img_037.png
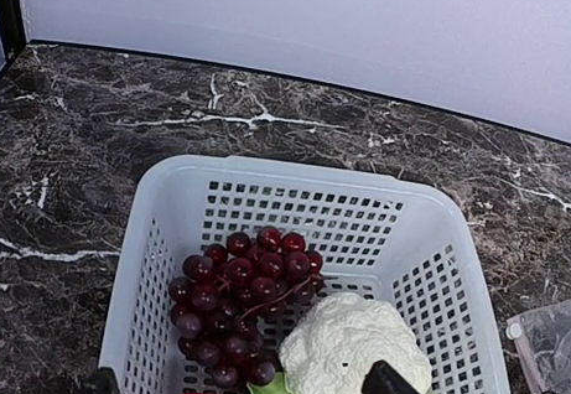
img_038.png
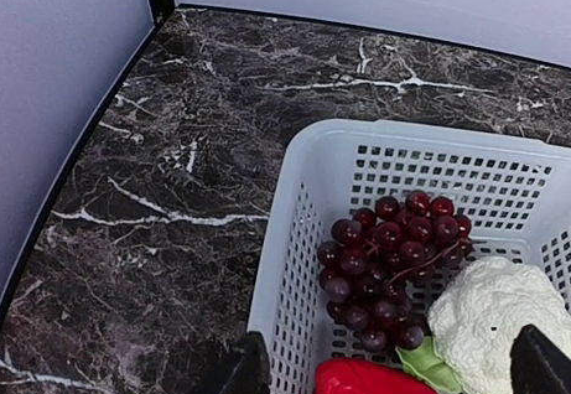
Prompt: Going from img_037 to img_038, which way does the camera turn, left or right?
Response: left

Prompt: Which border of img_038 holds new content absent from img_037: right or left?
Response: left

